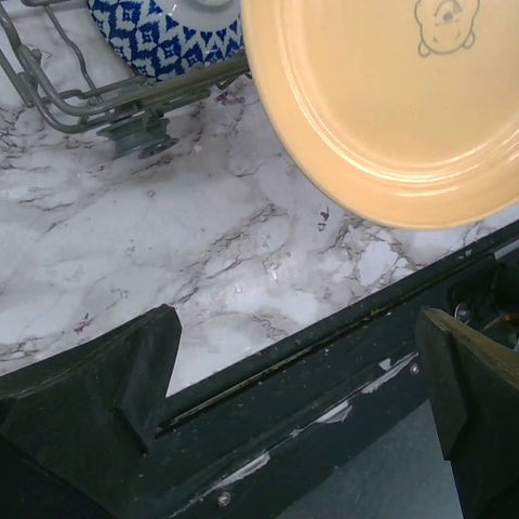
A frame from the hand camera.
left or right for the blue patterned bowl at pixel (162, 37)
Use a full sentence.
For alignment with the blue patterned bowl at pixel (162, 37), the direction of travel is left.
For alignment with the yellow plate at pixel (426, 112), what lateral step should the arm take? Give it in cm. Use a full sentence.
Compared with the fingertips, the yellow plate at pixel (426, 112) sits off to the side by 6.1 cm right.
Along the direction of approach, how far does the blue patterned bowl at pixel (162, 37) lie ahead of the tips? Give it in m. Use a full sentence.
The approach-axis offset between the TCP and the blue patterned bowl at pixel (162, 37) is 0.200 m.
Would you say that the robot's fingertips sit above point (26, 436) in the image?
Yes.
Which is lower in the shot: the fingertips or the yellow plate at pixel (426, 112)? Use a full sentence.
The fingertips are lower in the shot.
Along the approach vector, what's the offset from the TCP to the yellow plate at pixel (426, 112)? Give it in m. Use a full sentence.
Ignoring sideways offset, the yellow plate at pixel (426, 112) is ahead of the fingertips along the approach axis by 0.107 m.
